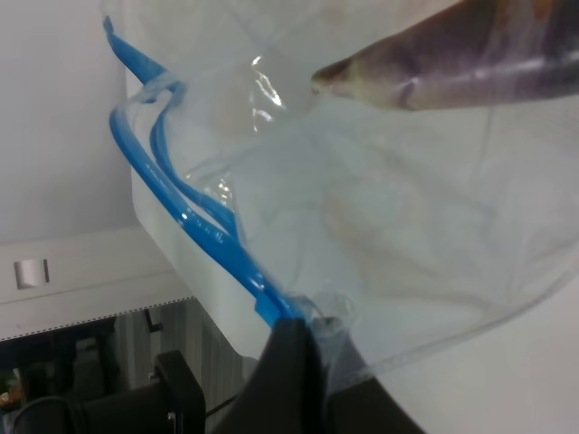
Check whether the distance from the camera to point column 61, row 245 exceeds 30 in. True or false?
True

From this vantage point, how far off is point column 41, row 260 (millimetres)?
I'd estimate 1350 mm.

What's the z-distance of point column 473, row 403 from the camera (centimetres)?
Point column 473, row 403 sits about 29 cm away.

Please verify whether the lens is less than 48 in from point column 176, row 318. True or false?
False

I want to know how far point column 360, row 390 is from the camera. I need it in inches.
The camera is 3 in from point column 360, row 390.

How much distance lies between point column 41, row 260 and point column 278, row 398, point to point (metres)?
My estimate is 1.41 m.

